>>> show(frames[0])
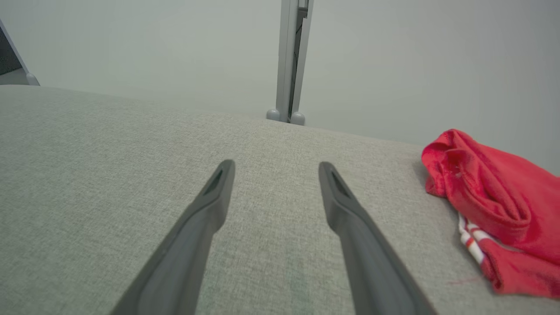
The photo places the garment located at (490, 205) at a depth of 15.2 centimeters.
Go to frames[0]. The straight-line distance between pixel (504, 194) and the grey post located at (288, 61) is 47.1 centimeters.
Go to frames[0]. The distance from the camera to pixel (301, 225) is 16.1 centimeters.
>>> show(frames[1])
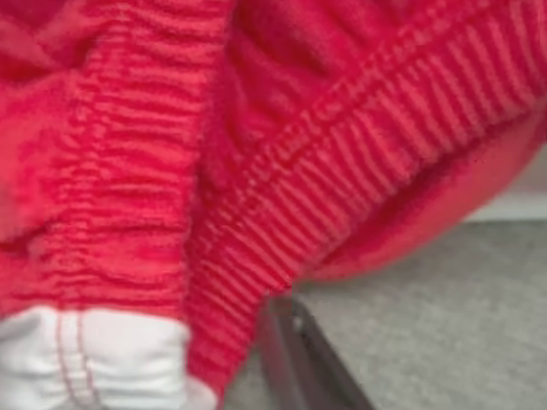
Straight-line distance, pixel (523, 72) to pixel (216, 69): 3.9 centimeters.
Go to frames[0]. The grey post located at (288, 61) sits 51.7 centimeters from the camera.
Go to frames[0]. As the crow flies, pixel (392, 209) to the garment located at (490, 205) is 6.8 centimeters.
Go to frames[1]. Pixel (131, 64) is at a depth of 9.2 centimeters.
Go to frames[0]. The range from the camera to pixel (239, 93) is 59.1 centimeters.
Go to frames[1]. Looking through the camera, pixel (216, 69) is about 9.5 centimeters away.
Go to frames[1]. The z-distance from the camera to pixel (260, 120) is 10.3 centimeters.
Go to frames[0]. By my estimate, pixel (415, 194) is 19.9 centimeters from the camera.
